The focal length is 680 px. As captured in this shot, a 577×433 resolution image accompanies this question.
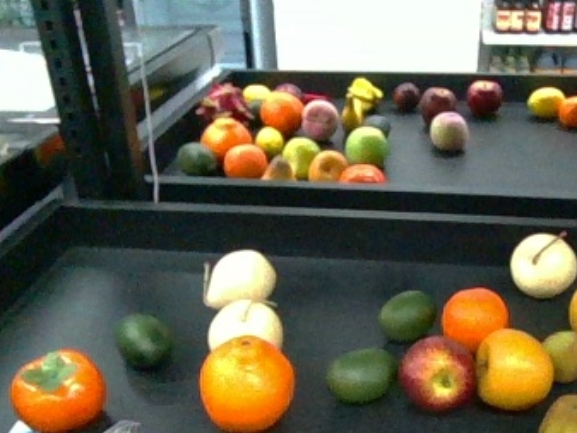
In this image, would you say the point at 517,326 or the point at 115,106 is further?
the point at 115,106

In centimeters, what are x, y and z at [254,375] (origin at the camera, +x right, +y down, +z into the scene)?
(-3.4, 16.0, 68.1)

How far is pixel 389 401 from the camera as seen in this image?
724mm

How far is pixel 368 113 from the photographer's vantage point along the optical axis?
179.5cm

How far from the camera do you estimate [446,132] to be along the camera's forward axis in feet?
4.82

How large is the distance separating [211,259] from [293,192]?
18.8cm

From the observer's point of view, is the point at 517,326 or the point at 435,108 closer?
the point at 517,326

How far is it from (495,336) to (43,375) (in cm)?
47.0

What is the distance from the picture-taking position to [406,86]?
1.81 metres

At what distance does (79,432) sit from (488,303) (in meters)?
0.47

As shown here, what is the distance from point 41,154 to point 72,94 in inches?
8.25

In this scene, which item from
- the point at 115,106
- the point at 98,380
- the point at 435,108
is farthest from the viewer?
the point at 435,108

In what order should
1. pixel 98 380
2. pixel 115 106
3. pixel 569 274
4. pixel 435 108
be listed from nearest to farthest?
pixel 98 380, pixel 569 274, pixel 115 106, pixel 435 108

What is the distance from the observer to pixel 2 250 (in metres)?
0.97

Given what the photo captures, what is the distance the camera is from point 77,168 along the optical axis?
108.7cm

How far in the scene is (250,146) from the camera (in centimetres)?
141.8

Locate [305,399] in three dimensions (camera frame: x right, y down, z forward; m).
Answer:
(0.019, 0.202, 0.740)

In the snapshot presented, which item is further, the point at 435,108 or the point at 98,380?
the point at 435,108

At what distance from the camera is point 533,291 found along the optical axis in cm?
88.9

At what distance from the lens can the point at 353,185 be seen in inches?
44.58

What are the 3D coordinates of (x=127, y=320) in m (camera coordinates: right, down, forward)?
(-0.185, 0.122, 0.812)

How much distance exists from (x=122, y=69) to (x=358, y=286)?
1.524 ft

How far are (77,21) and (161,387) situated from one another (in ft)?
1.72
